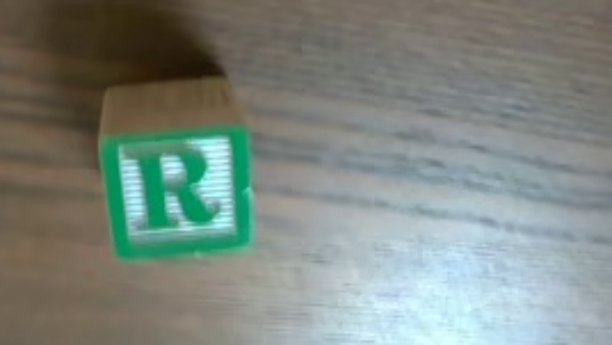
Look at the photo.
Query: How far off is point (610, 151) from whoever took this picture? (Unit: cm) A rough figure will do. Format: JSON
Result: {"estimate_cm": 21}
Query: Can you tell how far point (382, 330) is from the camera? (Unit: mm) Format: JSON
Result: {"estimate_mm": 221}
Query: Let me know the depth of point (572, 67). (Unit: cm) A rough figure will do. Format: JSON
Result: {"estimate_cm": 20}
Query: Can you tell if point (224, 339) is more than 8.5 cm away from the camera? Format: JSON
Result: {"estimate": true}
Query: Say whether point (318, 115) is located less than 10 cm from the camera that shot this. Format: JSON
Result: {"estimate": false}
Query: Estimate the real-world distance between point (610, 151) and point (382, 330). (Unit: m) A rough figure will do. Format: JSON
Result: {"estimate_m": 0.08}
